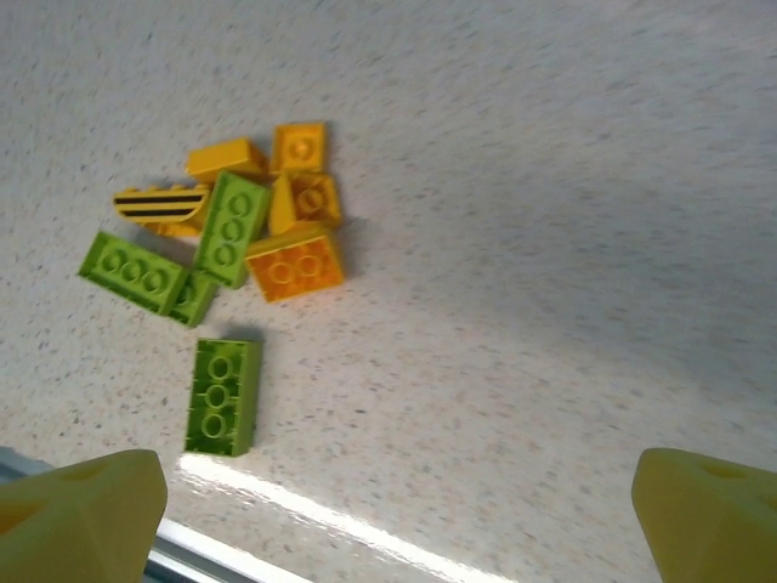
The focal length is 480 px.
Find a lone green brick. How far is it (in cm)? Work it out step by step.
Location: (222, 396)
Endpoints: (218, 455), (230, 340)
Apparent size = √((230 - 218)² + (455 - 340)²) = 116 px
True size ≈ 6.4 cm
Distance = focal length × true size / apparent size = 480 × 6.4 / 116 = 26.5 cm
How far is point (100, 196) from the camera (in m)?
0.323
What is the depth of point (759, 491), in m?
0.071
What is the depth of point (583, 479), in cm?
24.7
